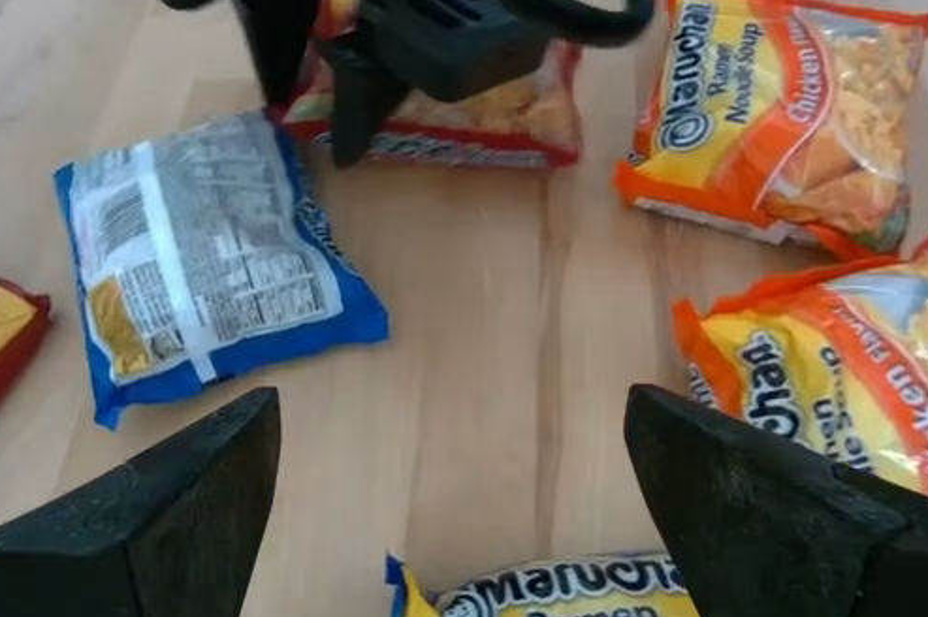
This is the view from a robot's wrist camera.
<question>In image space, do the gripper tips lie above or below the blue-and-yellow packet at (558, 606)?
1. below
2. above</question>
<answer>2.</answer>
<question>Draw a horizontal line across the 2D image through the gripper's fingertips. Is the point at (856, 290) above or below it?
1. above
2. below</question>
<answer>1.</answer>
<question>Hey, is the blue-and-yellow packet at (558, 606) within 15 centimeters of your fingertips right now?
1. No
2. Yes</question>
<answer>2.</answer>
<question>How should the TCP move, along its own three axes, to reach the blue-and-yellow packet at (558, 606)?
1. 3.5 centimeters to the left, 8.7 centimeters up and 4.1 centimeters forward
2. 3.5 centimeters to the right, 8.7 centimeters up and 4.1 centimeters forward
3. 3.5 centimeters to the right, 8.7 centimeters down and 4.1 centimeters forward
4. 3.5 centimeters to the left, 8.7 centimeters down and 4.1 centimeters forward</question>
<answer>3.</answer>
